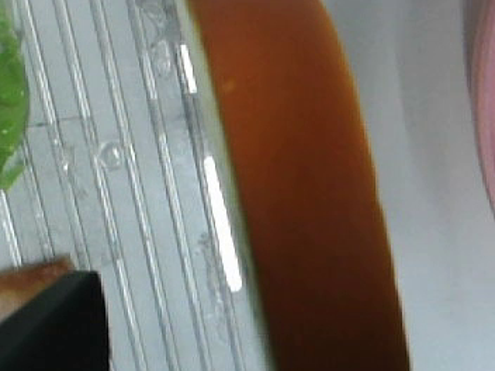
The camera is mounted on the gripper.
### to get to the bread at column 266, row 52, which way does the gripper go and how far on each axis
left: 0.6 centimeters, up: 5.0 centimeters, back: 1.2 centimeters

